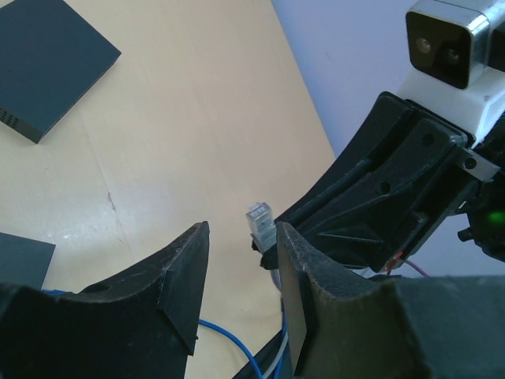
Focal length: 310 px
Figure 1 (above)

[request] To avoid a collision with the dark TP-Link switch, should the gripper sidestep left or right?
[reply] right
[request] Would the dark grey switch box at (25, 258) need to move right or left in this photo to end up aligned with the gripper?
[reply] right
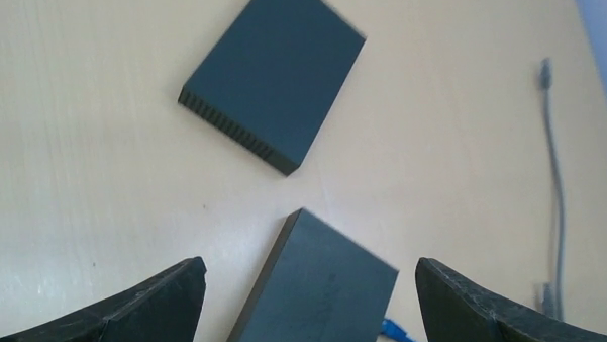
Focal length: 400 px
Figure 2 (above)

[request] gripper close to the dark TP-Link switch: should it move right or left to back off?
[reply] right
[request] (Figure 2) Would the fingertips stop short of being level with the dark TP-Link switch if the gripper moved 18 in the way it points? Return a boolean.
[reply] false
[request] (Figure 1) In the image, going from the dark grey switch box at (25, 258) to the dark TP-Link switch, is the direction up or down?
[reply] up
